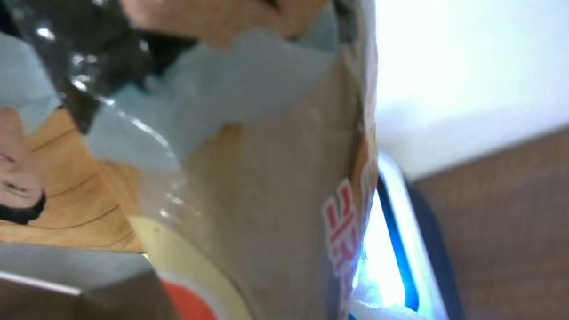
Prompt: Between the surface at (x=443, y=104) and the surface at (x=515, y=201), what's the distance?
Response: 77 mm

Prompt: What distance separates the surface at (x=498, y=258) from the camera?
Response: 175 mm

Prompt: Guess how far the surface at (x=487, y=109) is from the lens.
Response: 189 mm

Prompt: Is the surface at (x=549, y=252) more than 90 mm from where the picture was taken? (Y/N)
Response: Y

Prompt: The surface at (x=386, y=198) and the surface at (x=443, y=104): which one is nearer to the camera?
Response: the surface at (x=386, y=198)

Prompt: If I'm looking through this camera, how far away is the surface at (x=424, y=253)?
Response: 140 mm

